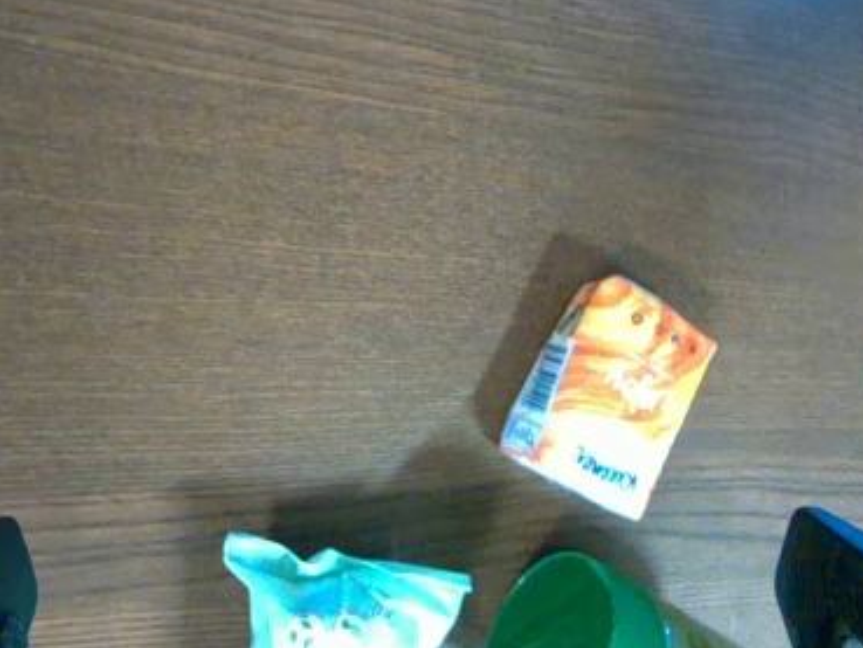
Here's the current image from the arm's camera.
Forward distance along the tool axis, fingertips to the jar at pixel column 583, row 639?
About 9.7cm.
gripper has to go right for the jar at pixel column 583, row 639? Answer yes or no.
yes
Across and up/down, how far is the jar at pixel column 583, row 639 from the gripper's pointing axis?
Right by 5.6cm, down by 13.5cm.
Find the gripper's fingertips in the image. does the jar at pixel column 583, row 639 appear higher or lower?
Lower.
